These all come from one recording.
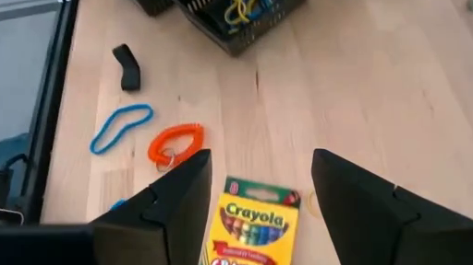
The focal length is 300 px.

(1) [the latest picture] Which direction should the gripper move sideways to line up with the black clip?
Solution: left
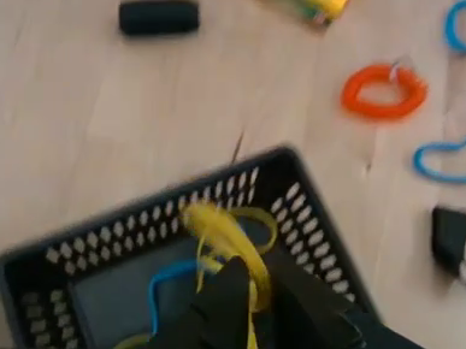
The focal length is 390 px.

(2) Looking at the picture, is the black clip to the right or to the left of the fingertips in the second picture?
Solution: right
